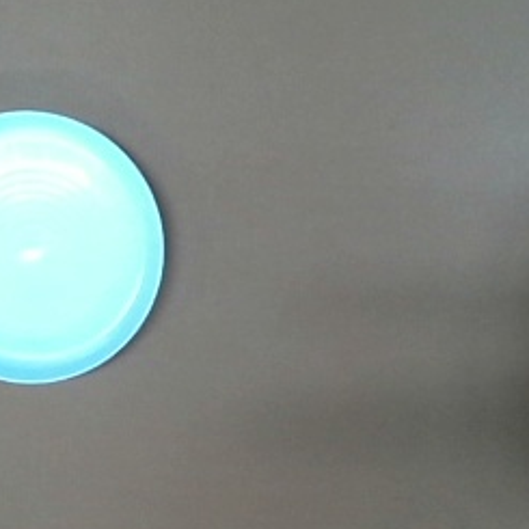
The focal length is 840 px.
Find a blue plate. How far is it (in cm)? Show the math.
Position in the image: (26, 245)
Edges: (28, 113), (28, 383)
Size in the image = 383 - 113 = 270 px
Real size ≈ 18.3 cm
Distance from the camera = focal length * real size / size in the image = 840 * 18.3 / 270 = 56.9 cm
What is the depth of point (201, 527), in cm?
61.5
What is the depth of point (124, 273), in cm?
58.0
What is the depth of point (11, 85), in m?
0.57
